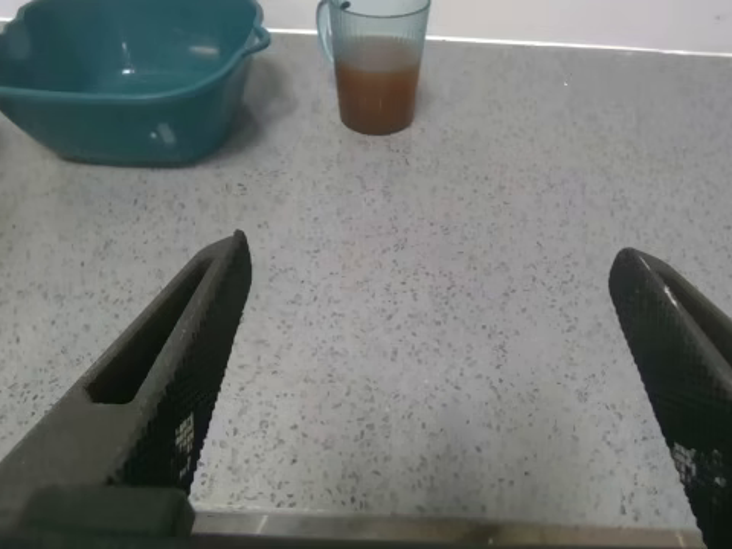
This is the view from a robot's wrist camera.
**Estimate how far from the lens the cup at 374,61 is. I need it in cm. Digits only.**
40.5

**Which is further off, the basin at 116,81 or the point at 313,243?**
basin at 116,81

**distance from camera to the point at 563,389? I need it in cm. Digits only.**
27.8

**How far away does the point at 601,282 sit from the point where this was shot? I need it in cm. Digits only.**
33.6

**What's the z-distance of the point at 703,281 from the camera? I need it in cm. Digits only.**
33.7

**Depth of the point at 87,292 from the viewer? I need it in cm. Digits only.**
33.0

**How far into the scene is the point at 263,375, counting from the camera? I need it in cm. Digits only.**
28.6

